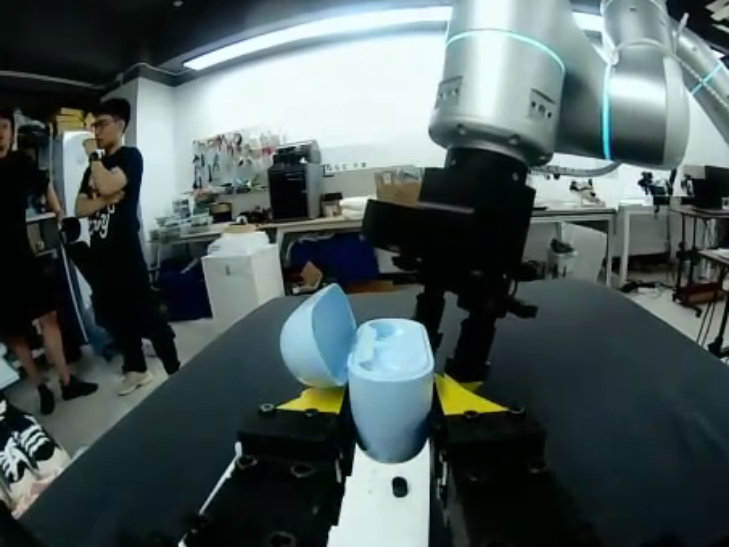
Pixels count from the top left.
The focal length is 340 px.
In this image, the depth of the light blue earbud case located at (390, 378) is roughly 9.1 centimeters.
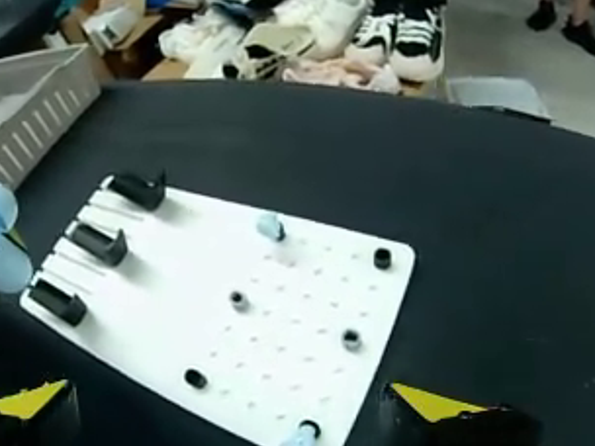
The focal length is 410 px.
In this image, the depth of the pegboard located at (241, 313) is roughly 27.2 centimeters.
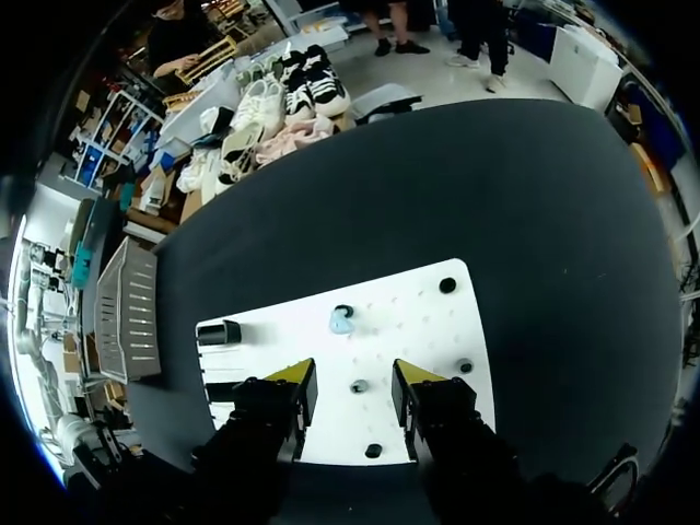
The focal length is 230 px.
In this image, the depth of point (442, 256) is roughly 17.6 centimeters.
